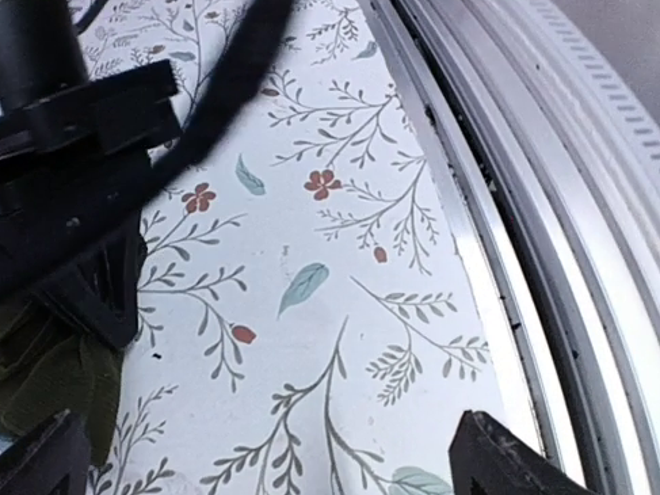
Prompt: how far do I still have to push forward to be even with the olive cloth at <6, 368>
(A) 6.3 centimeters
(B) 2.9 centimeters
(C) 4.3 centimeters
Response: (A) 6.3 centimeters

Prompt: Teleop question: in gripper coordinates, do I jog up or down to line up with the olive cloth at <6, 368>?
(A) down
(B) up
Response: (A) down

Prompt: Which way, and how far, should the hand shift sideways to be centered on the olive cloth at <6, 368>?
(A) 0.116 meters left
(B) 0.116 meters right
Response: (A) 0.116 meters left

